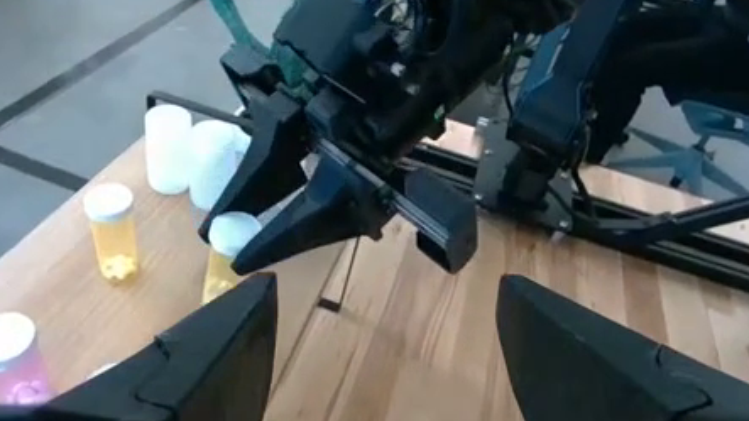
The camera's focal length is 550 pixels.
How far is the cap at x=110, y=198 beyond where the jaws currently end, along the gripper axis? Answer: 20.6 cm.
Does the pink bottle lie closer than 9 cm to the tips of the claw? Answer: No.
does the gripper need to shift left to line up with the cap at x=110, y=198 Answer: Yes.
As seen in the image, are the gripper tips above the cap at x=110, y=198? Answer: No.
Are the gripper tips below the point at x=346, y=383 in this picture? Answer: No.
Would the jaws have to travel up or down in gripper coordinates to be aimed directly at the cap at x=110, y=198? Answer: Down.
